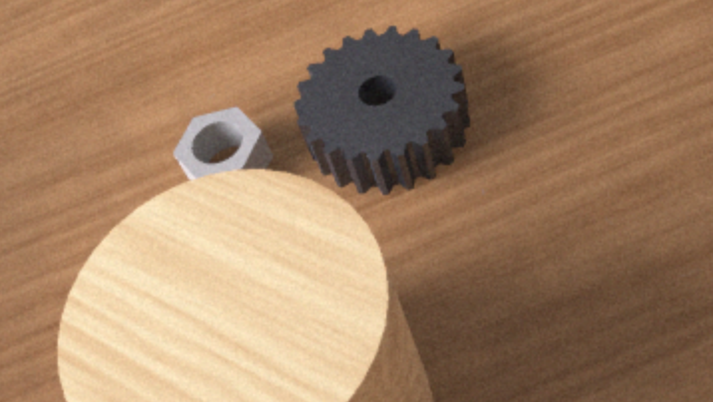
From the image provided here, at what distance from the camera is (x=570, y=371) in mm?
188

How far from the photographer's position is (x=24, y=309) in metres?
0.226

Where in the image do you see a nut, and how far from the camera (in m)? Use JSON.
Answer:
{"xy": [220, 138], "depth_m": 0.237}

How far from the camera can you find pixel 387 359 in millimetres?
148

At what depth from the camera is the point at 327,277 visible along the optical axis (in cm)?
15.1

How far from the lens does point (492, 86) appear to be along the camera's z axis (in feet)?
0.766

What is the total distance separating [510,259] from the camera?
8.08 inches

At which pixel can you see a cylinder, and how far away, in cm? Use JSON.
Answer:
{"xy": [251, 363], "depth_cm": 14.5}

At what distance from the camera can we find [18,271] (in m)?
0.233

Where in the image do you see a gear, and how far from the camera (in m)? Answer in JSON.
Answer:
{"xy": [389, 130], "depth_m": 0.215}
